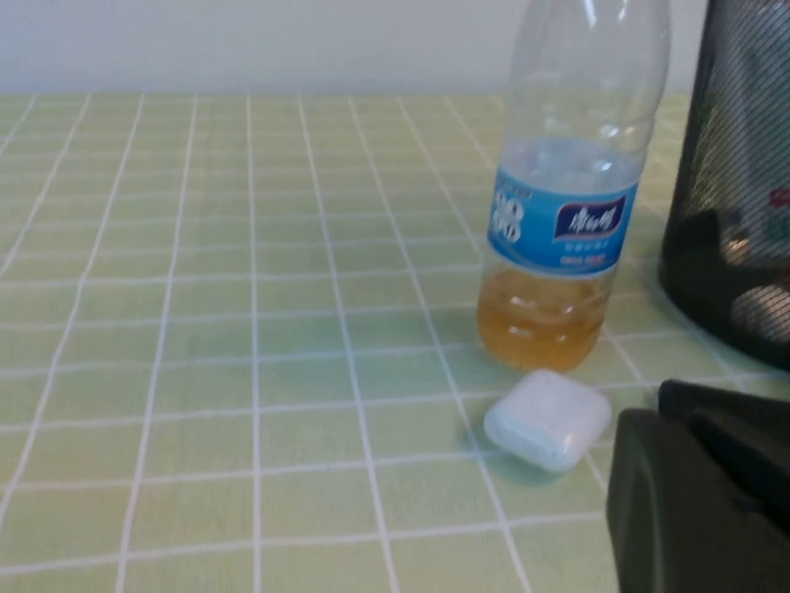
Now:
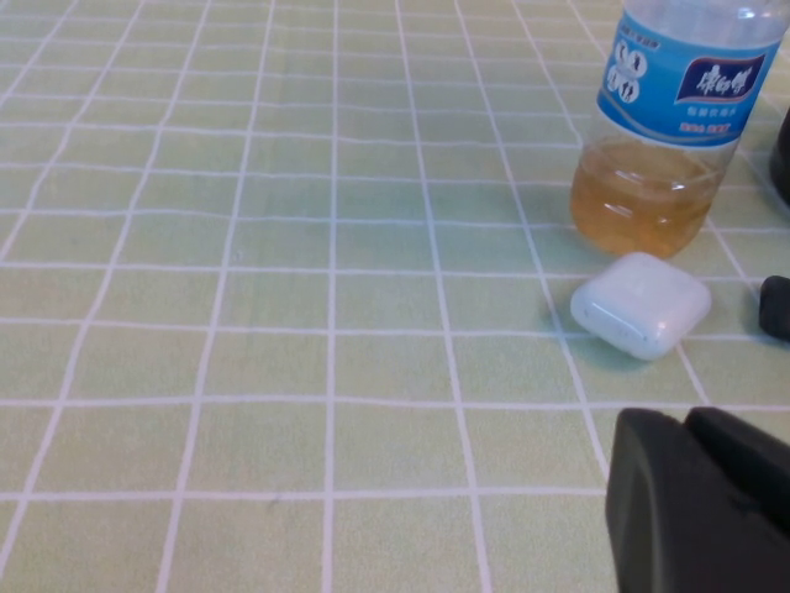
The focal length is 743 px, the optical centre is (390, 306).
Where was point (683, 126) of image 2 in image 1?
[563, 259]
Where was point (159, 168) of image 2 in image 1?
[81, 322]
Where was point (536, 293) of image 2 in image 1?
[453, 414]
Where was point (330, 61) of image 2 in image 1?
[247, 201]
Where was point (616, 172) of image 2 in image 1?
[513, 299]
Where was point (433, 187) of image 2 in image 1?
[351, 317]
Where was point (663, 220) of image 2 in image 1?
[561, 337]
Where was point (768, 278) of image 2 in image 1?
[664, 382]
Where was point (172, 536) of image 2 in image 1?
out of view
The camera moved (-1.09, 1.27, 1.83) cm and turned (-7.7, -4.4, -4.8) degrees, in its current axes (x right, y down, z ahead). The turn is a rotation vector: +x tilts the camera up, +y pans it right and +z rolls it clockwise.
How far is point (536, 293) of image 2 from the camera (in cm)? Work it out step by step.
In image 1: (453, 414)
Lens distortion: small
With the camera's turn undone = (453, 414) rotated by (7.7, 4.4, 4.8) degrees = (505, 321)
Parallax in x = 505 - 536 = -31 px
Pixels from centre = 505 - 390 = 115 px
Depth = (focal length * move right - pixels from centre * move ahead) / parallax = (743 * (-1.09) - 115 * 1.83) / (-31) = (-809.87 - 210.45) / (-31) = -1020.32 / (-31) = 32.9 cm
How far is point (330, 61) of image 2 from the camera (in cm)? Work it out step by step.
In image 1: (247, 201)
Lens distortion: small
With the camera's turn undone = (247, 201) rotated by (7.7, 4.4, 4.8) degrees = (316, 89)
Parallax in y = 89 - 61 = 28 px
Pixels from centre = 89 - 306 = -217 px
Depth = (focal length * move down - pixels from centre * move ahead) / parallax = (743 * 1.27 - (-217) * 1.83) / 28 = (943.61 - (-397.11)) / 28 = 1340.72 / 28 = 47.9 cm
